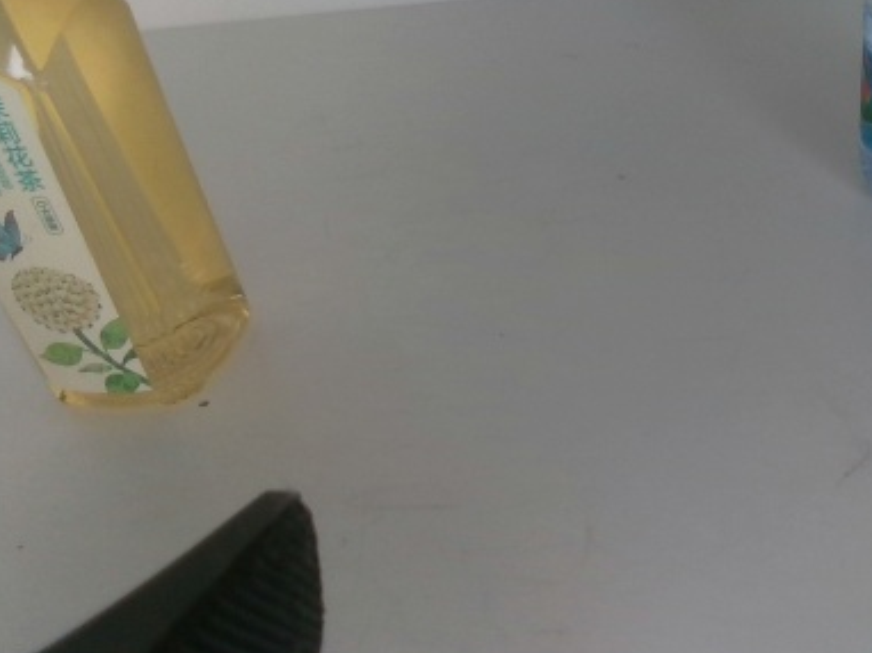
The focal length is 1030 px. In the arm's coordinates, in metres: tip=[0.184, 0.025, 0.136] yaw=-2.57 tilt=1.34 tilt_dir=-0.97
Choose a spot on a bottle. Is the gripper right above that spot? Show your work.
Bottle: pixel (12, 78)
Spot straight below the gripper: below the image
Gap right in the image ≈ -0.157 m
Gap up in the image ≈ 0.176 m
Image right, in the arm's axes = (cos(yaw), sin(yaw)) = (cos(-2.57), sin(-2.57)) = (-0.841, -0.541)
Image up, in the arm's axes = (-sin(yaw), cos(yaw)) = (0.541, -0.841)
Move = gap right × image right + gap up × image up = -0.157 × (-0.841, -0.541) + 0.176 × (0.541, -0.841) = (0.227, -0.063) m
Goal = tip + move = (0.184, 0.025) + (0.227, -0.063) = (0.411, -0.038) m
Length of the move = √(0.227² + (-0.063)²) = 0.236 m
Lined up (within 0.02 m)? 0.236 ≥ 0.02, so no
